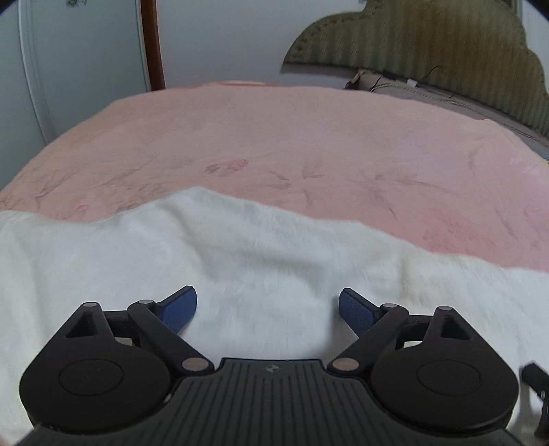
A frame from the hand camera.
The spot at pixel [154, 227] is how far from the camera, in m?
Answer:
0.164 m, roughly.
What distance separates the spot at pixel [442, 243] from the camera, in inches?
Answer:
Close to 7.6 in.
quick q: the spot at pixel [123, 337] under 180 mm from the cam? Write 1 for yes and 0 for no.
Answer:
1
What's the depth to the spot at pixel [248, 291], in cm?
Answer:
13.6 cm from the camera.
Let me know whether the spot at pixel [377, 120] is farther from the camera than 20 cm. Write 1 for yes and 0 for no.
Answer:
1
